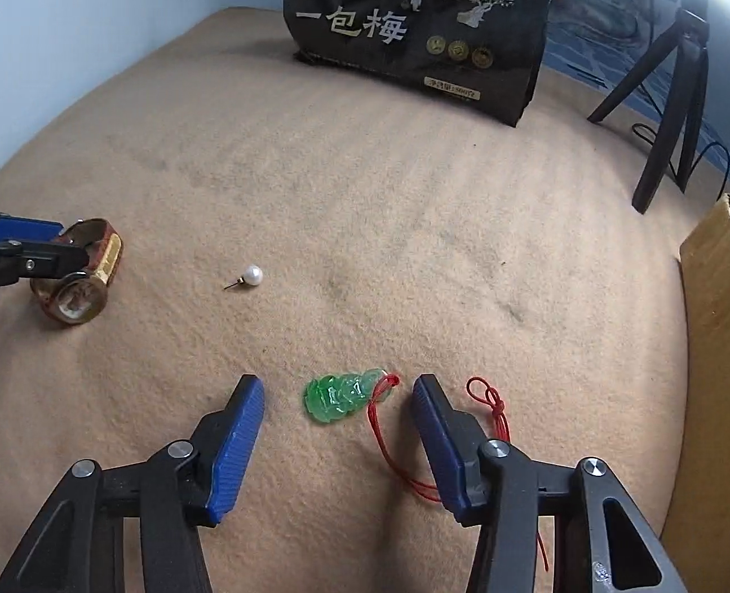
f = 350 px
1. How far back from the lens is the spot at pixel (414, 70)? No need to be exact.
Roughly 9 inches
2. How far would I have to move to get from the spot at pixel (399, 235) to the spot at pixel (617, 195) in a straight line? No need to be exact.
Roughly 7 inches
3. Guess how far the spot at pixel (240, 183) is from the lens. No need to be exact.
Roughly 7 inches
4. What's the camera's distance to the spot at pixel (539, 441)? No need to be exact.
Roughly 4 inches
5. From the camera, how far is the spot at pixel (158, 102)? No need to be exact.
Roughly 10 inches
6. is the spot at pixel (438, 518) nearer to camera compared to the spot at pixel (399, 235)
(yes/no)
Yes
